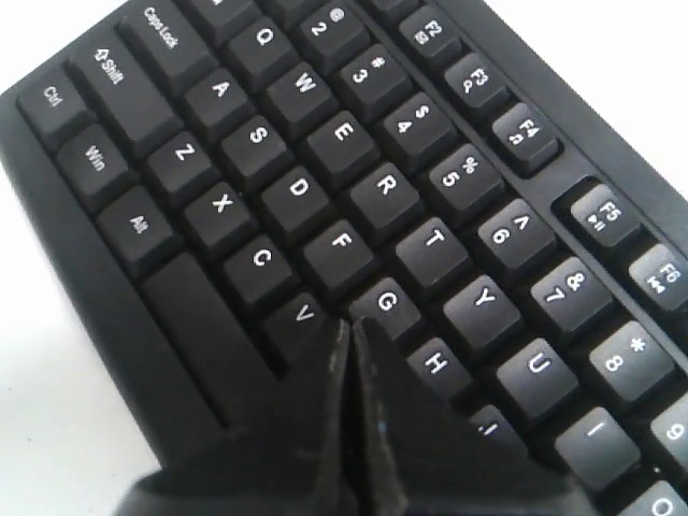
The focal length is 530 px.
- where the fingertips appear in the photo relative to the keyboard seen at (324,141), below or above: below
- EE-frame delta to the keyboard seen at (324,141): 0.2in to the left, 1.9in up and 1.7in forward
